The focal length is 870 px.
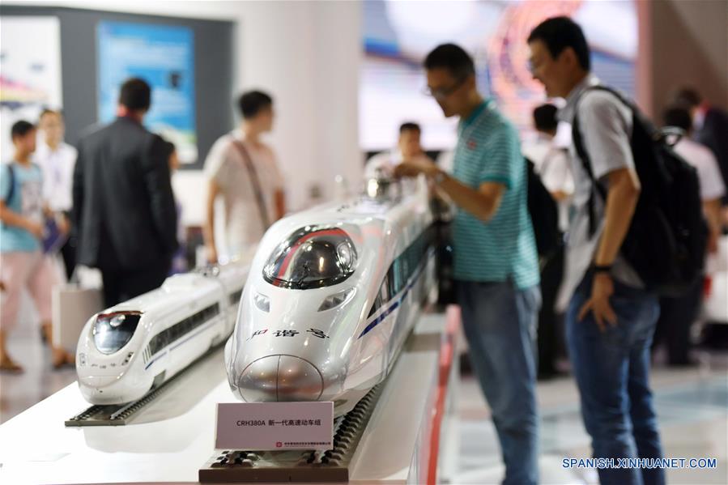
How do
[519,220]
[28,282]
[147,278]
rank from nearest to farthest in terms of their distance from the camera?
[519,220], [147,278], [28,282]

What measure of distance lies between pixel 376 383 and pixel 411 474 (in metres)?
0.26

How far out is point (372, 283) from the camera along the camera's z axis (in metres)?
2.17

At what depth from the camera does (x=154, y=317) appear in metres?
2.33

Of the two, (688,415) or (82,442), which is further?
(688,415)

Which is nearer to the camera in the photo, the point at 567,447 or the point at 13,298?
the point at 567,447

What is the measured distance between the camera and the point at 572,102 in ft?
9.10

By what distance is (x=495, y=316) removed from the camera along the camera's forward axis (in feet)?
9.80

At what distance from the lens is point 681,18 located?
836 cm

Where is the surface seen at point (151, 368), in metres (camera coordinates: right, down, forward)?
(-0.56, 0.33, 2.30)

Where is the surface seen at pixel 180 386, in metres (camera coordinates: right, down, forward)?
(-0.53, 0.42, 2.52)

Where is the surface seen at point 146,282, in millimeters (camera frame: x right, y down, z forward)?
(-1036, 193, 4160)

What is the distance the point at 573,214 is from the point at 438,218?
0.86m

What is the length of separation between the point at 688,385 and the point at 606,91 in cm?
369

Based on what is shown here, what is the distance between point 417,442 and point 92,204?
255 centimetres

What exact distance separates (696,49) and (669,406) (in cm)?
455

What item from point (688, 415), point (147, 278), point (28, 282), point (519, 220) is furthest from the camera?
point (28, 282)

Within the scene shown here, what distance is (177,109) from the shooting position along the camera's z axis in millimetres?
7766

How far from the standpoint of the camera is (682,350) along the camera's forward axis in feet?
20.9

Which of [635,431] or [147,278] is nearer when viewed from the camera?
[635,431]

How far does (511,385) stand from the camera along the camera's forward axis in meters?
2.98

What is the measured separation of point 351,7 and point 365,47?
366mm

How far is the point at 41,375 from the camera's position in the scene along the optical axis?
223 inches
